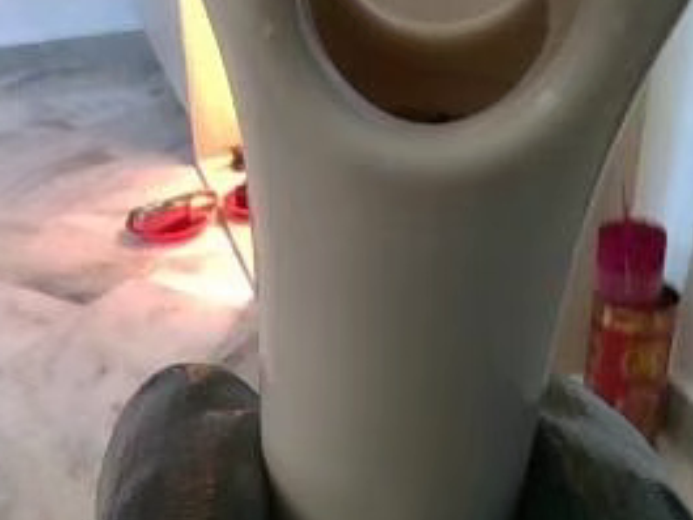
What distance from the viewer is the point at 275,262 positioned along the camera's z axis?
71 mm

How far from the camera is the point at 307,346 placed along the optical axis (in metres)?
0.069

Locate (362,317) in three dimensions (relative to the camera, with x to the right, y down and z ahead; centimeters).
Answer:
(0.1, 0.4, 6.8)

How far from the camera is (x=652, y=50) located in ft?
0.225

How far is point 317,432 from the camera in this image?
0.071 metres

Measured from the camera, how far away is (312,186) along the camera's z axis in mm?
67

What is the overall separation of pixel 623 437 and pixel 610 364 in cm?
123.6

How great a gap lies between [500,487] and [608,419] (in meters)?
0.040

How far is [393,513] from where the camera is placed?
0.241ft

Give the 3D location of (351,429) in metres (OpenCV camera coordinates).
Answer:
(0.000, 0.011, 0.070)

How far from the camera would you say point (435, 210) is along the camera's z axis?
2.58 inches

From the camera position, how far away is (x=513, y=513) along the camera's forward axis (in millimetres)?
81

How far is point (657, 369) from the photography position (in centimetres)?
130.0

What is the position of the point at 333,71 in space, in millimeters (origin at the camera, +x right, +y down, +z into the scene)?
(-1, -11, 68)
